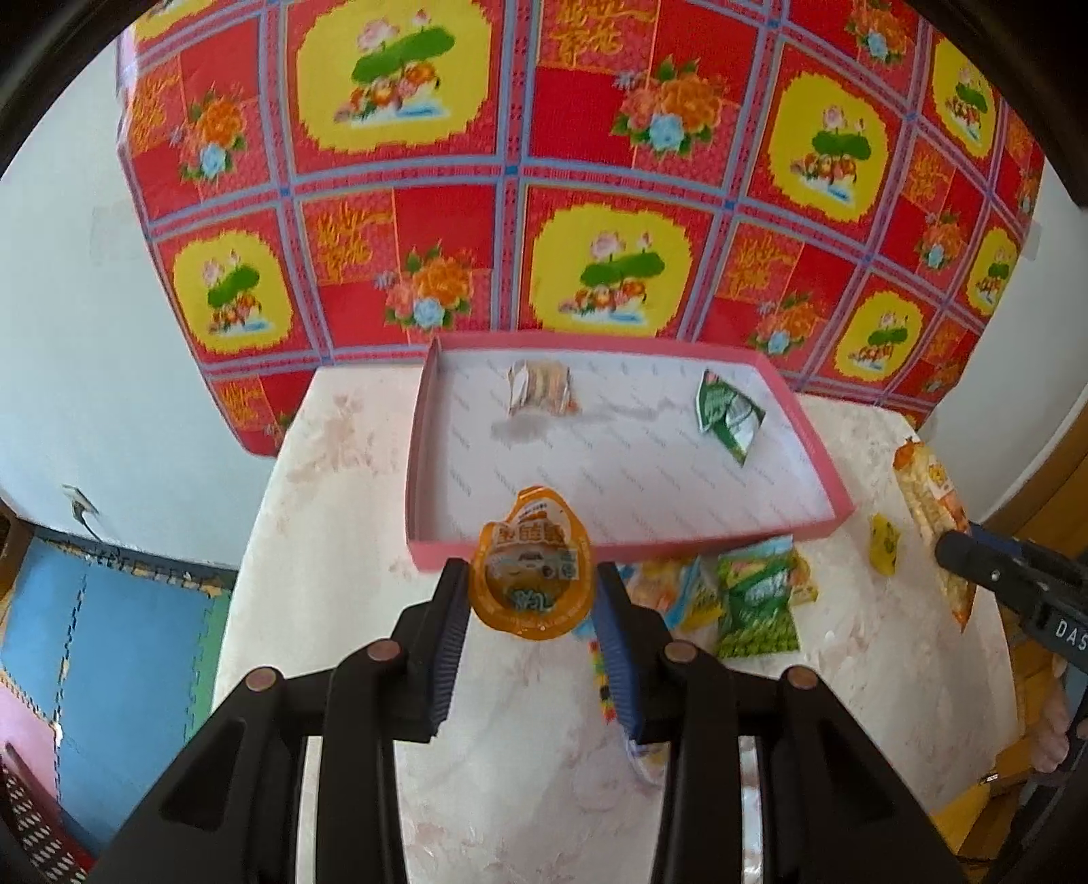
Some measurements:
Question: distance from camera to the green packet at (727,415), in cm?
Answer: 27.1 centimeters

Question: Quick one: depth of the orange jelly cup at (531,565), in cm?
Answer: 11.3 centimeters

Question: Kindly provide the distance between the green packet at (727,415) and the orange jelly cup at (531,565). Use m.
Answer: 0.221 meters

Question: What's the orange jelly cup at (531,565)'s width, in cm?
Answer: 3.6 centimeters

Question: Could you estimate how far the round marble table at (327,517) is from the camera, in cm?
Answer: 22.3 centimeters

